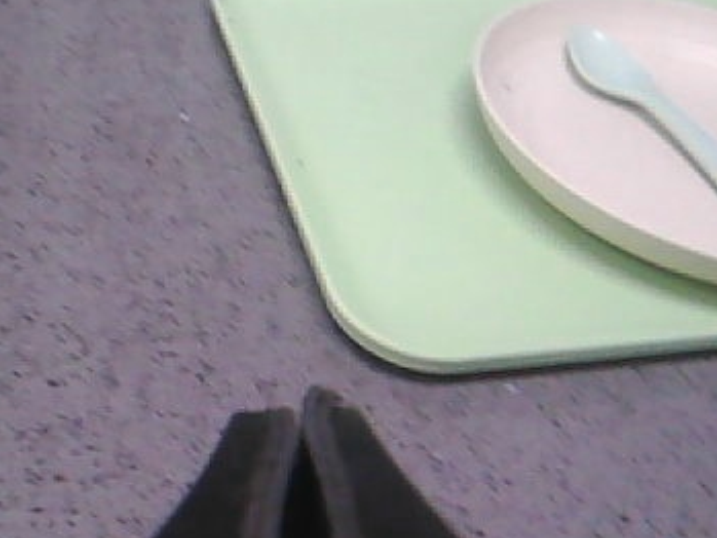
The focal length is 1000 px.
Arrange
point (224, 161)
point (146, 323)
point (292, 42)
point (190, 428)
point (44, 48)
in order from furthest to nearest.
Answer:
point (292, 42) > point (44, 48) > point (224, 161) > point (146, 323) > point (190, 428)

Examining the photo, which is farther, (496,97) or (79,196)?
(496,97)

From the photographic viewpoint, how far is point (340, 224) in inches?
14.76

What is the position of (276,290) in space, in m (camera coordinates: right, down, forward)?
(-0.028, 0.007, 0.345)

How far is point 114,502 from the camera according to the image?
273 millimetres

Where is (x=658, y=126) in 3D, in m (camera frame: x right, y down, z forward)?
(0.132, -0.063, 0.455)

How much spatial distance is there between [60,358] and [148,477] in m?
0.052

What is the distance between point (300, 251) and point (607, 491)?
131mm

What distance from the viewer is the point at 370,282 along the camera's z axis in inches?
13.93

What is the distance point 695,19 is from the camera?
50.0 centimetres

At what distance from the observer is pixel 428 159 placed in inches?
16.37

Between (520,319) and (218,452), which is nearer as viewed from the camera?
(218,452)

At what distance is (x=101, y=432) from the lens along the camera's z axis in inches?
11.36

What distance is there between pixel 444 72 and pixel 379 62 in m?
0.031

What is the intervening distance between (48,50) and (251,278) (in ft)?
0.532

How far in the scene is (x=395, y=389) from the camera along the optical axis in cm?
32.2

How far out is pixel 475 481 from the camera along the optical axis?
30.0cm

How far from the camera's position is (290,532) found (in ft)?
0.338

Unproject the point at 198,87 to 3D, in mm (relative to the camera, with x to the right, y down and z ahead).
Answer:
(-69, -78, 429)

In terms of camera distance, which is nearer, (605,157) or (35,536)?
(35,536)

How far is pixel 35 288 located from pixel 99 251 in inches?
1.07

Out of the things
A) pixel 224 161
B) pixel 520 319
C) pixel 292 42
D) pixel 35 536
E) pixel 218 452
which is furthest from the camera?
pixel 292 42

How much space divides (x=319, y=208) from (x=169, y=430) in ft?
0.388
